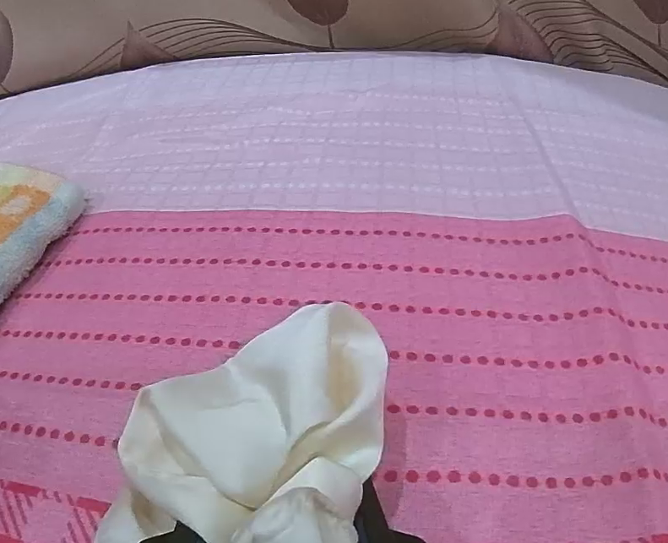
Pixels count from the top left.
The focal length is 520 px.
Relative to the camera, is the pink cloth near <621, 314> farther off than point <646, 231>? no
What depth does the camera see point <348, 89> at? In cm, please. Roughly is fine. around 31cm
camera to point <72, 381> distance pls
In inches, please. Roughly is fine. around 6in
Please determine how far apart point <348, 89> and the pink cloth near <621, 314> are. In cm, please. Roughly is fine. around 21cm
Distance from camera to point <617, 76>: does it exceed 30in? no
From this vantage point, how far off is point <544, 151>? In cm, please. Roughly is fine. around 25cm
